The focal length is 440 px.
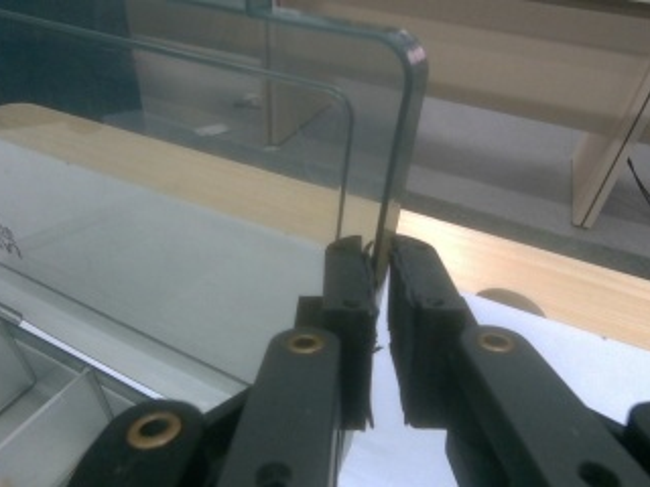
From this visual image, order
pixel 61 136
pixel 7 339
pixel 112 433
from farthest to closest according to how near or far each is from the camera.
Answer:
pixel 7 339, pixel 61 136, pixel 112 433

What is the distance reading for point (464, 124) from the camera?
215.7 cm

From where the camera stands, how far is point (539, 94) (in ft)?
4.445

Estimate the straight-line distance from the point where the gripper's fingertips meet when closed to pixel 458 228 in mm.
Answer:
261

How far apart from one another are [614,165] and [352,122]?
1558 mm

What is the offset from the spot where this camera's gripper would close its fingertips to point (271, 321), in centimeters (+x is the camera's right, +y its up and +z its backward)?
(-3.1, -1.9, -4.5)

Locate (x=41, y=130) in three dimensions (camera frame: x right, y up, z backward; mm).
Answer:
(-106, 42, -166)

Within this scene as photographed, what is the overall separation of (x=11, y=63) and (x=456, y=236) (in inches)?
11.42

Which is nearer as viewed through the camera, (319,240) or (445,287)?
(445,287)

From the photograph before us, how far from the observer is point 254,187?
123 mm

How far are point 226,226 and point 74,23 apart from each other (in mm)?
70

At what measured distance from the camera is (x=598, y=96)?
50.50 inches

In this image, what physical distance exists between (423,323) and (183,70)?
8.6 cm

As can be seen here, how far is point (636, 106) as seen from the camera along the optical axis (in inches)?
48.38

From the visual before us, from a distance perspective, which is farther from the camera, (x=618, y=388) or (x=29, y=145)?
(x=618, y=388)

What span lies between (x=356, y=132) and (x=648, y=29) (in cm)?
144.4

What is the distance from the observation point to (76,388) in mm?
162

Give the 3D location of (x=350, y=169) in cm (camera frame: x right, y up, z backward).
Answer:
(0.6, 1.7, -10.1)

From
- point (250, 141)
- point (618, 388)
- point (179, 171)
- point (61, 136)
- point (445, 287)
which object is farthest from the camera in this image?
point (618, 388)

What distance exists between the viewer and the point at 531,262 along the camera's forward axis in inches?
12.75

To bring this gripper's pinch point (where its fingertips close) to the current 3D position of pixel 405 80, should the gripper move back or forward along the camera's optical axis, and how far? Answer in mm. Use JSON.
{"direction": "back", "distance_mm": 24}

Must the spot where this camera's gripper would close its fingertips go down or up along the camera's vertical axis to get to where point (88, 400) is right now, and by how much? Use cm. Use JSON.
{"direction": "down", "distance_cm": 5.1}

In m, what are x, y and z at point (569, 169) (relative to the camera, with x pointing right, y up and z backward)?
(1.046, 0.317, -1.853)

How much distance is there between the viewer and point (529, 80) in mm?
1342

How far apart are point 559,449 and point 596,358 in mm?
221

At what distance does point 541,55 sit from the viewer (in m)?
1.286

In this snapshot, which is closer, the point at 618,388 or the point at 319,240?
the point at 319,240
